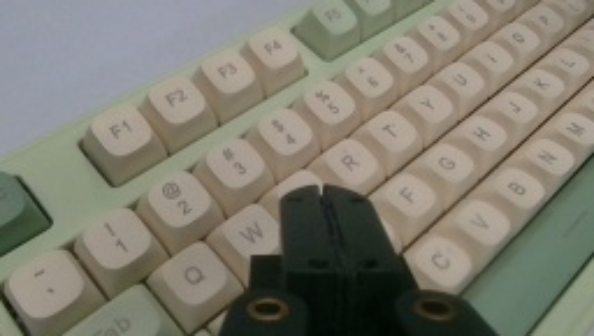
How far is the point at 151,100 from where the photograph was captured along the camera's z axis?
14.4cm

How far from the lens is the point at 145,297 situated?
116mm

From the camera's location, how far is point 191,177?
0.14 meters

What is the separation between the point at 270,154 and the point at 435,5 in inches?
4.18

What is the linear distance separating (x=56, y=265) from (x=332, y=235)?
0.231 ft

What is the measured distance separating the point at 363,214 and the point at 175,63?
14.9cm

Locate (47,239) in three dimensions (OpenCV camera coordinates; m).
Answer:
(-0.064, 0.018, 0.125)

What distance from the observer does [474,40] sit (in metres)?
0.20

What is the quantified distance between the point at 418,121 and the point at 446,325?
109 mm

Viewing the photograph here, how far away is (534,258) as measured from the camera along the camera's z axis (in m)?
0.14

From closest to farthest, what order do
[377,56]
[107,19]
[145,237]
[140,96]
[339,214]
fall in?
[339,214] → [145,237] → [140,96] → [377,56] → [107,19]

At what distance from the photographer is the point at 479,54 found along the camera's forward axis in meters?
0.19

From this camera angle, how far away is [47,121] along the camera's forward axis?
0.19 metres

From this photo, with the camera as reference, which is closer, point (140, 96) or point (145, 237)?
point (145, 237)

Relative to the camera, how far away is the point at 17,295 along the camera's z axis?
10.8 cm

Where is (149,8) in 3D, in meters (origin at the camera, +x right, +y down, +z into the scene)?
(-0.068, -0.074, 0.233)

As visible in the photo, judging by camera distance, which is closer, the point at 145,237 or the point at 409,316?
the point at 409,316

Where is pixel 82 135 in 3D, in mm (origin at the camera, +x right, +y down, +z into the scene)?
(-63, -10, 145)

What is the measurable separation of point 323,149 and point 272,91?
0.087ft

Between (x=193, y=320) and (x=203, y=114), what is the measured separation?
2.40 inches

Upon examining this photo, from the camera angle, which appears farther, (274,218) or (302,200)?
(274,218)

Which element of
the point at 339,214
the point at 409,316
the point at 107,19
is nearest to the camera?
the point at 409,316

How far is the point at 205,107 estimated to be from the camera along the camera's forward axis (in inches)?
5.86
